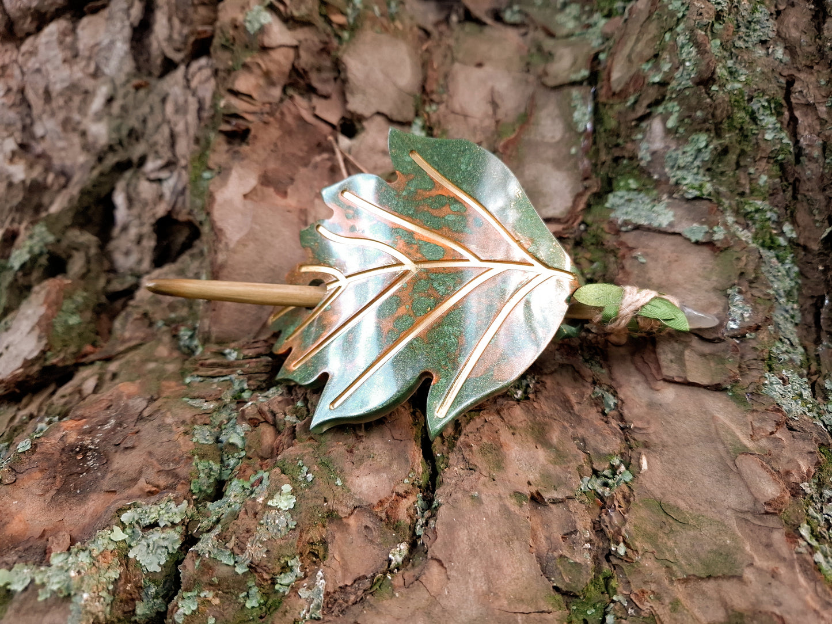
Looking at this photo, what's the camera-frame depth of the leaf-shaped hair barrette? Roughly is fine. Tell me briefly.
Roughly 15 centimeters from the viewpoint.
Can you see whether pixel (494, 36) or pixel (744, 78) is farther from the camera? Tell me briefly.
Pixel (494, 36) is farther.
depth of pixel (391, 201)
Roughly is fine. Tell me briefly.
Depth: 15 centimeters.
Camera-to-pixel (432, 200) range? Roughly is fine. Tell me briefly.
Maybe 15 centimeters.
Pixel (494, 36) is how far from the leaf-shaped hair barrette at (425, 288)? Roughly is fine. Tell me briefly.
The distance is about 11 centimeters.
